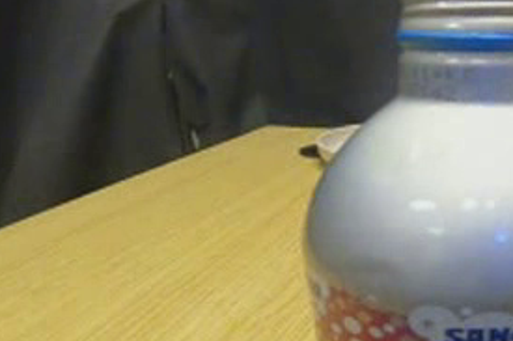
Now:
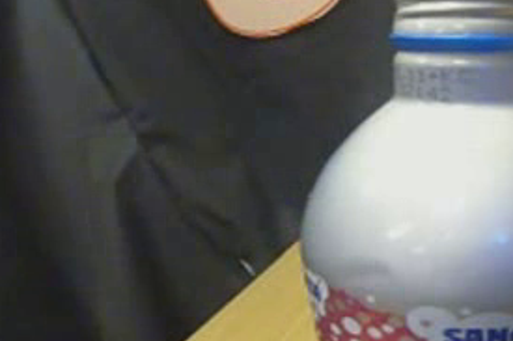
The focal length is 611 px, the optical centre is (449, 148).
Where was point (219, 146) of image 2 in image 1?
[238, 14]
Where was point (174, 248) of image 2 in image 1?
[135, 96]
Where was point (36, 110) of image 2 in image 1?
out of view
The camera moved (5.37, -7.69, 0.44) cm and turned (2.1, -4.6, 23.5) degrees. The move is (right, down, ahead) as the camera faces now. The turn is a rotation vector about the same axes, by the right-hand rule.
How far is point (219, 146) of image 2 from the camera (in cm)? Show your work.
Match in image 1: (238, 14)
Lens distortion: too large to triangulate
Depth ≈ 107.6 cm
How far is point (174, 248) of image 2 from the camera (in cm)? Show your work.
Match in image 1: (135, 96)
Lens distortion: too large to triangulate
Depth ≈ 105.3 cm
